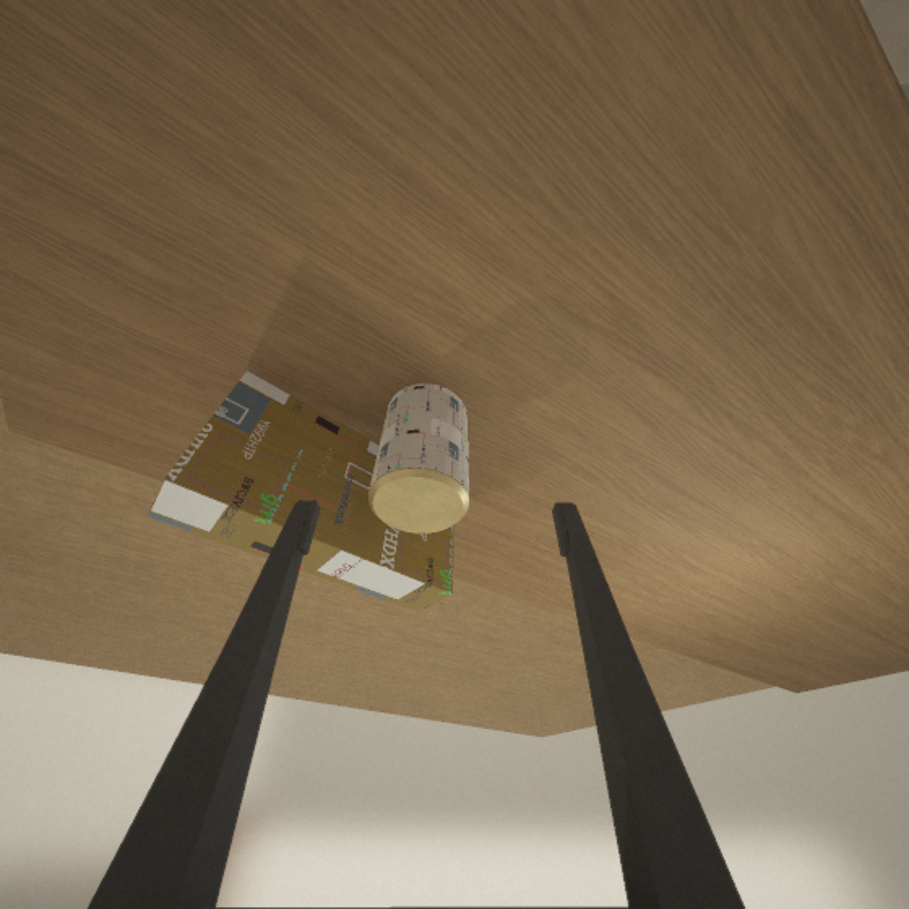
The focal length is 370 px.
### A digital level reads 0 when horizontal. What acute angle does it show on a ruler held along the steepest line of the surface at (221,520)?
about 0°

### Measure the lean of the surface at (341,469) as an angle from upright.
about 0°

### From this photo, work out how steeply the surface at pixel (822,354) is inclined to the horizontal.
about 0°

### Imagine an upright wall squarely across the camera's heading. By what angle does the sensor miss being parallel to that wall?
about 46°

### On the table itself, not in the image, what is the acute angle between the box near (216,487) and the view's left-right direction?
about 41°

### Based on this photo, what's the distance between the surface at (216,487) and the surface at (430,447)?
about 6 inches

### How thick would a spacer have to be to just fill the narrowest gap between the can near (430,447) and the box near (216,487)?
about 1 inch

